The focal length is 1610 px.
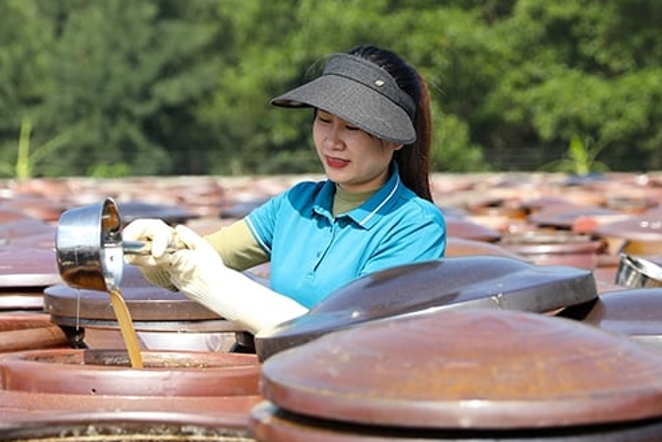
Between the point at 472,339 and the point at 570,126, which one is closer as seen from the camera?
the point at 472,339

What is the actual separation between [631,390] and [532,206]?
9692 millimetres

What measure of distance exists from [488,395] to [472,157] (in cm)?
3270

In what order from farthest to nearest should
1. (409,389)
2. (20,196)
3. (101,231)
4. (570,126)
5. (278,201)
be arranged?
(570,126) > (20,196) > (278,201) > (101,231) > (409,389)

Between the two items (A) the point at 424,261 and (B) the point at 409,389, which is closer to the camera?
(B) the point at 409,389

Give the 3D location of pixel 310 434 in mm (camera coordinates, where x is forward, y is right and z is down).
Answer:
(2379, -30, 313)

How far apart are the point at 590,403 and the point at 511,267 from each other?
103cm

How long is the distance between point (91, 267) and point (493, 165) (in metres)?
32.7

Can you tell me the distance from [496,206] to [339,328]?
10.2m

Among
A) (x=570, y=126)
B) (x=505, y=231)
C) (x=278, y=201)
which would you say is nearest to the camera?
(x=278, y=201)

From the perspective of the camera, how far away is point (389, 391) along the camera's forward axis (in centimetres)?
232

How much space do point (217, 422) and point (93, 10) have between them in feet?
112

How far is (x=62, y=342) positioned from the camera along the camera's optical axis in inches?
169

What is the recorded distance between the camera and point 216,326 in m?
4.28

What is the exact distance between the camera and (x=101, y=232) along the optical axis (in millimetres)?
3213

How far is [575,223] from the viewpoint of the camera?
9.57m

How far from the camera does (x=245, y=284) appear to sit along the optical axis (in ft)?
11.5

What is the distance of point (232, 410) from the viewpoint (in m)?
3.01

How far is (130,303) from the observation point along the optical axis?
14.0 feet

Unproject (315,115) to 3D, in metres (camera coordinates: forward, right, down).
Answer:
(3.60, -0.03, -0.24)

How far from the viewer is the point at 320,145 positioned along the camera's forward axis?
146 inches

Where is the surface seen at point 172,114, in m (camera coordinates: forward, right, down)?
(37.01, -3.65, -2.45)

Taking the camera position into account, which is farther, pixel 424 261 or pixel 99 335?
pixel 99 335
